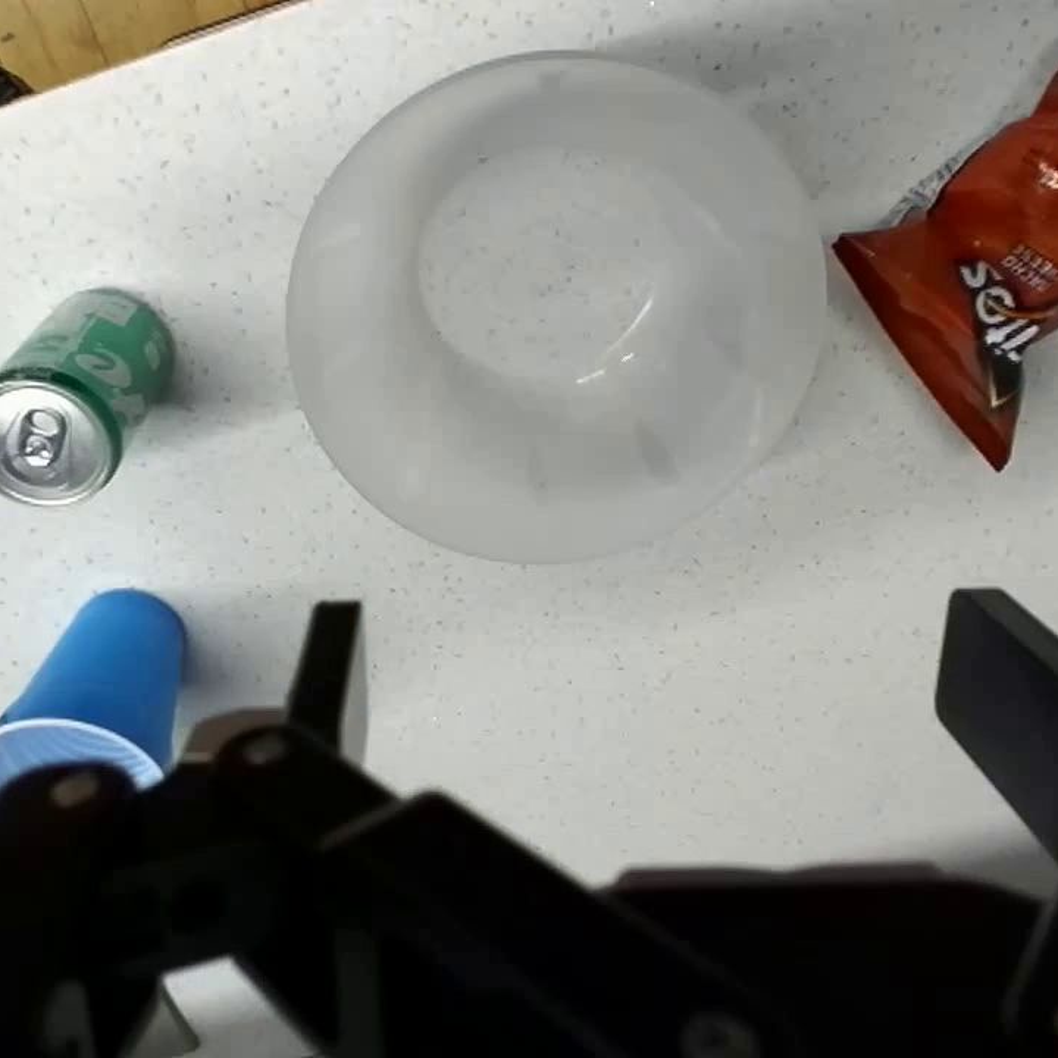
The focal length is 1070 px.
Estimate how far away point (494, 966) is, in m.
0.08
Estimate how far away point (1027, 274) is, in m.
0.43
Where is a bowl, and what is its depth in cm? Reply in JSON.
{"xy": [532, 476], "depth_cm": 49.2}
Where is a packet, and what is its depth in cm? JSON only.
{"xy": [1044, 241], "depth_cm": 42.3}
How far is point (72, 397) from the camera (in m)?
0.40
